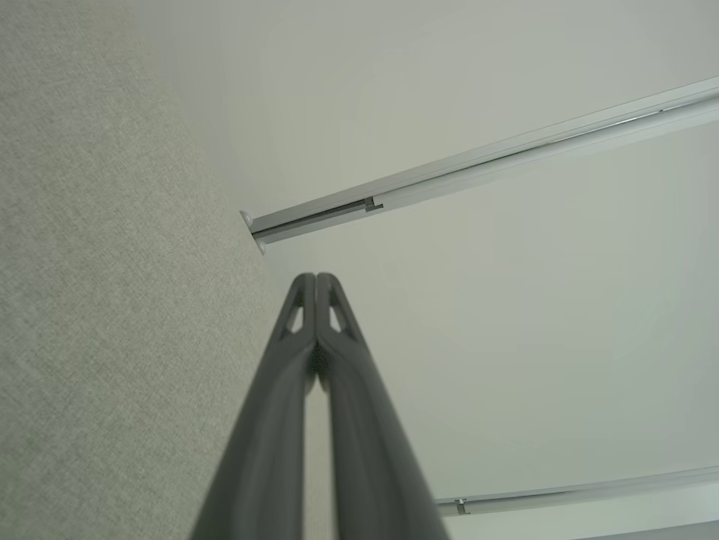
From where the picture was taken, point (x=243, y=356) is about 323 mm away.
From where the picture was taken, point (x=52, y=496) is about 144 mm away.
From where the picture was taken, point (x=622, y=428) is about 1033 mm away.
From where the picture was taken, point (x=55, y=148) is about 184 mm away.
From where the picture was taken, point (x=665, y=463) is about 1097 mm away.
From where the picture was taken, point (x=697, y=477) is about 1068 mm away.
